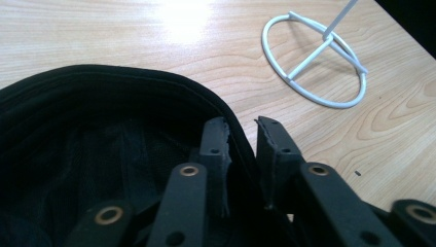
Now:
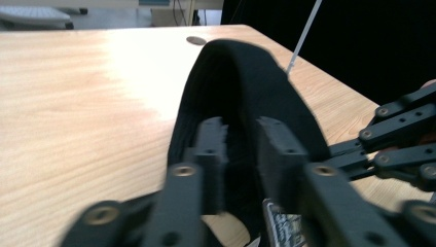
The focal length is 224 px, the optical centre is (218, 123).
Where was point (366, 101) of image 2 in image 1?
[431, 62]
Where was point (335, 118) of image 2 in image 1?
[391, 81]
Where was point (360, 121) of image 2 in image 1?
[422, 91]
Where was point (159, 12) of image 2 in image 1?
out of view
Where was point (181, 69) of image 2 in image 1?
out of view
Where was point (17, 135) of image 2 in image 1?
out of view
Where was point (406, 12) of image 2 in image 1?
out of view
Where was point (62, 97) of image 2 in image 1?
out of view
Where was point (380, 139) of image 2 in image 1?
moved
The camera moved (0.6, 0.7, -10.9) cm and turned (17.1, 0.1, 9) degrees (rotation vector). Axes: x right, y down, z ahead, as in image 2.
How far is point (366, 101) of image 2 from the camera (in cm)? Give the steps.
Same point in image 1: (431, 62)
Lens distortion: small
Corrected for the turn = (431, 62) rotated by (-17.1, -0.1, -9) degrees = (412, 100)
Disparity in x = 412 - 366 = 46 px
Pixels from centre = 412 - 218 = 194 px
Depth = (focal length * move right - pixels from centre * move ahead) / disparity = (224 * 0.6 - 194 * (-10.9)) / 46 = (134.4 - (-2114.6)) / 46 = 2249 / 46 = 48.9 cm
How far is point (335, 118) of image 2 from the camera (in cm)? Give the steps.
Same point in image 1: (391, 81)
Lens distortion: small
Corrected for the turn = (391, 81) rotated by (-17.1, -0.1, -9) degrees = (382, 122)
Disparity in x = 382 - 335 = 47 px
Pixels from centre = 382 - 218 = 164 px
Depth = (focal length * move right - pixels from centre * move ahead) / disparity = (224 * 0.6 - 164 * (-10.9)) / 47 = (134.4 - (-1787.6)) / 47 = 1922 / 47 = 40.9 cm
